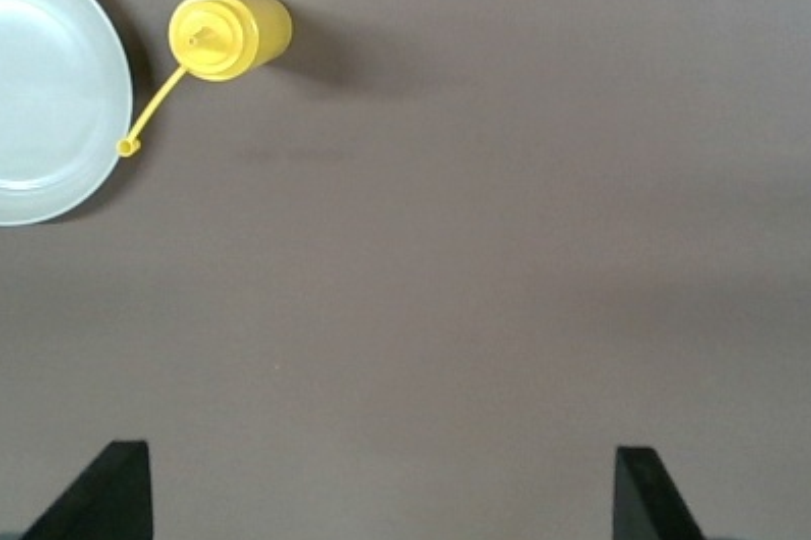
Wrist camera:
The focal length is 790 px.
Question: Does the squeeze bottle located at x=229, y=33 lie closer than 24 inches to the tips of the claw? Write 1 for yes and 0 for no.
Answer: 1

